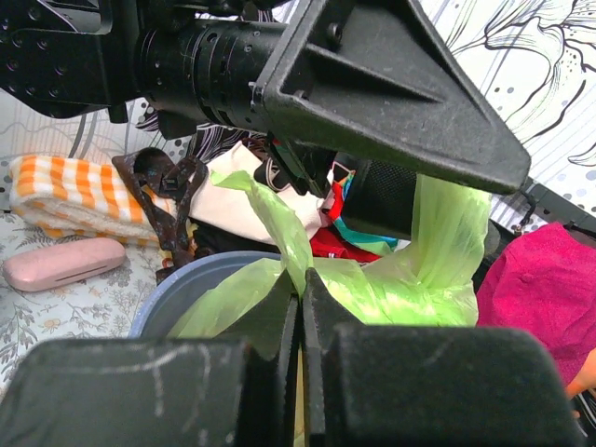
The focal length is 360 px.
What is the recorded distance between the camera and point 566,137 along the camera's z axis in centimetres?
62.5

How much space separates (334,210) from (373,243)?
11.4 cm

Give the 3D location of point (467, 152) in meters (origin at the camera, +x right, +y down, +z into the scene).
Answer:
(0.053, -0.024, 0.113)

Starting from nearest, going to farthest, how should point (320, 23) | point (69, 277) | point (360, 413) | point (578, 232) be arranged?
point (360, 413)
point (320, 23)
point (69, 277)
point (578, 232)

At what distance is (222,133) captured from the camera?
2.600ft

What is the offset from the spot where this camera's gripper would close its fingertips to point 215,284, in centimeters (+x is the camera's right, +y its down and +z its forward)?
(-6.4, 2.4, 12.8)

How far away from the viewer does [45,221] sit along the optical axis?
0.549 meters

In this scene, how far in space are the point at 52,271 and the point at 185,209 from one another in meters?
0.238

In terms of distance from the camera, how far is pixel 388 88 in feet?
0.395

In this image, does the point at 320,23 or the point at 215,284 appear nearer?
the point at 320,23

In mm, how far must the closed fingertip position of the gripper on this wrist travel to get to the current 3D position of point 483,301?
521

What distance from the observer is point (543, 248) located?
513 millimetres

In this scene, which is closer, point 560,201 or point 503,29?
point 560,201

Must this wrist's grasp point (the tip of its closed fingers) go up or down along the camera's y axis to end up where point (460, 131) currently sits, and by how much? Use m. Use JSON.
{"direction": "up", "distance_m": 0.049}

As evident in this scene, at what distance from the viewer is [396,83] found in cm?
11.9

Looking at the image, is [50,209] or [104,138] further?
[104,138]

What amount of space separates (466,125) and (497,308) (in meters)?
0.503

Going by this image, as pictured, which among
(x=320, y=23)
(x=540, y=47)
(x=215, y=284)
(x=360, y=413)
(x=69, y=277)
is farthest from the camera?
(x=540, y=47)

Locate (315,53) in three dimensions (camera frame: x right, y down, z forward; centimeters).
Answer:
(0.5, -5.9, 12.1)

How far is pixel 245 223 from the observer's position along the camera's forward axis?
0.691 meters

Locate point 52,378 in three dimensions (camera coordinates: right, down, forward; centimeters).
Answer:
(-2.2, 1.3, 3.2)

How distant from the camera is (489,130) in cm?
11.3

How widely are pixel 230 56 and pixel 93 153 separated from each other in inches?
25.05

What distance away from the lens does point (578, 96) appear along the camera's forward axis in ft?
2.016

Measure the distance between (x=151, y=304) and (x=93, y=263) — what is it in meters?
0.409

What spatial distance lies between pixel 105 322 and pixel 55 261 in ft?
0.374

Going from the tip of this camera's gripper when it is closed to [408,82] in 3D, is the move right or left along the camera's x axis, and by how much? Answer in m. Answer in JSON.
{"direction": "right", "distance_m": 0.036}
